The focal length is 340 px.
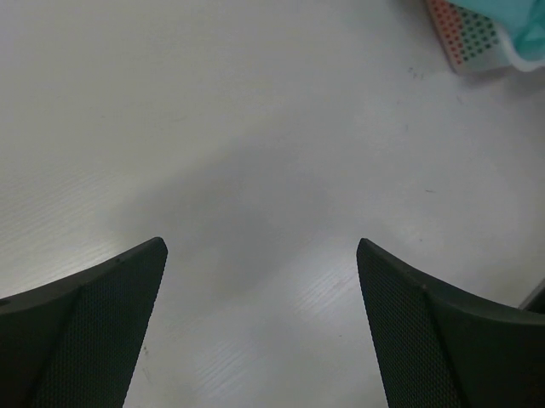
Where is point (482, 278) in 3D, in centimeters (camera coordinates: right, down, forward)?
(31.6, 10.7, 49.8)

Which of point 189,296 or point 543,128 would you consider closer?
point 189,296

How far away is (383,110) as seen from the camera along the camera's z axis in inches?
17.90

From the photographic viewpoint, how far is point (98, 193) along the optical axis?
327 millimetres

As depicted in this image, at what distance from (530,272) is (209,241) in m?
0.52

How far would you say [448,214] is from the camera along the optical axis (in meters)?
0.48

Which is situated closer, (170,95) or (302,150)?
(170,95)

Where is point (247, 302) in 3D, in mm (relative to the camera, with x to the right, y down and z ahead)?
(-28, 106, 371)

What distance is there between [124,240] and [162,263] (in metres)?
0.21

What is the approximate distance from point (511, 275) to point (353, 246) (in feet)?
0.97

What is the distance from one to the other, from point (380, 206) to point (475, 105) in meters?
0.25

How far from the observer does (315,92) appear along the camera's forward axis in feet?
1.38

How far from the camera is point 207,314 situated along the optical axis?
1.165 ft

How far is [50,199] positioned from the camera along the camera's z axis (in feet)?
1.02

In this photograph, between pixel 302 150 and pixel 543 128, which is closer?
pixel 302 150

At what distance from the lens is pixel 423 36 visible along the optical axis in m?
0.49

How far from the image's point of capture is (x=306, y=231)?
1.320ft
